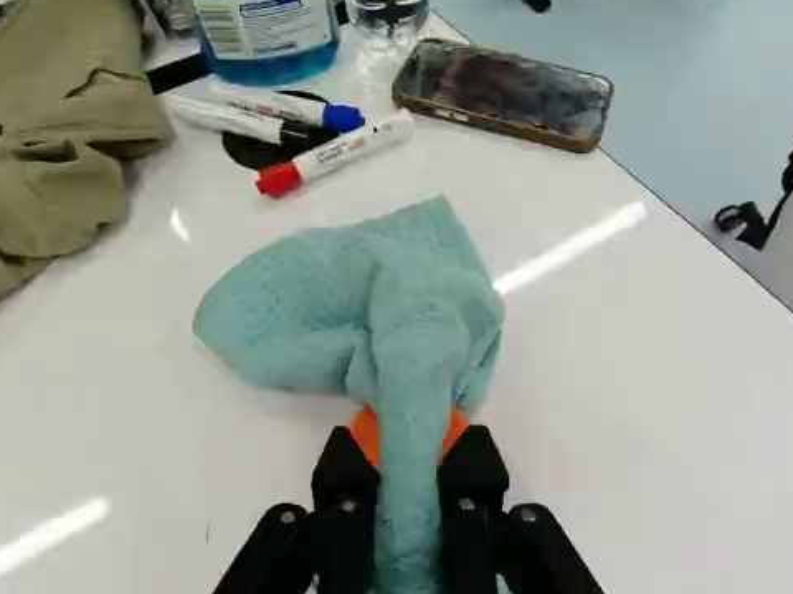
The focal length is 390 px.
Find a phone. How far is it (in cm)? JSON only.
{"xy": [476, 86], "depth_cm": 30.2}
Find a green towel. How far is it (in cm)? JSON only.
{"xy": [380, 312], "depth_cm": 15.0}
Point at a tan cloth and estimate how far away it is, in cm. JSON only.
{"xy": [14, 127], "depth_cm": 23.9}
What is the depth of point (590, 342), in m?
0.227
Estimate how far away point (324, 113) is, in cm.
28.1
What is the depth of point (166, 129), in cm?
29.0
